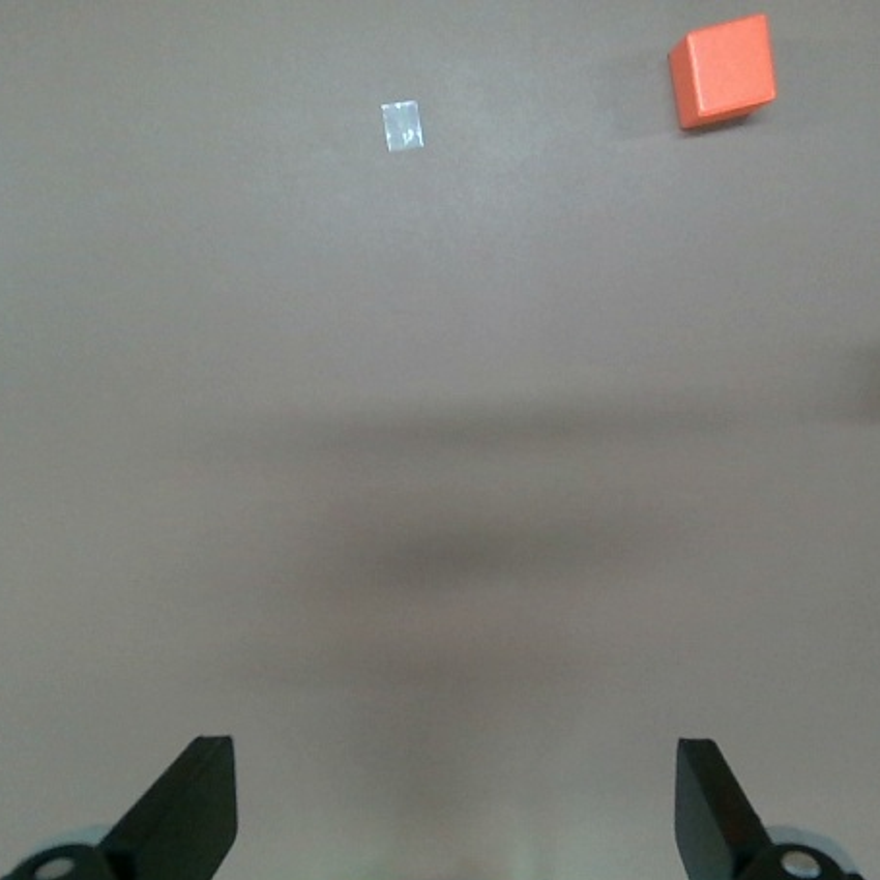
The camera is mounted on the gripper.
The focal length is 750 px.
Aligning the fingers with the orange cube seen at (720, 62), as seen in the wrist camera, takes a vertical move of 29cm up.
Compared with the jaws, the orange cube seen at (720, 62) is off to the right.
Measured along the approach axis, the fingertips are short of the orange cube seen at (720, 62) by 32cm.
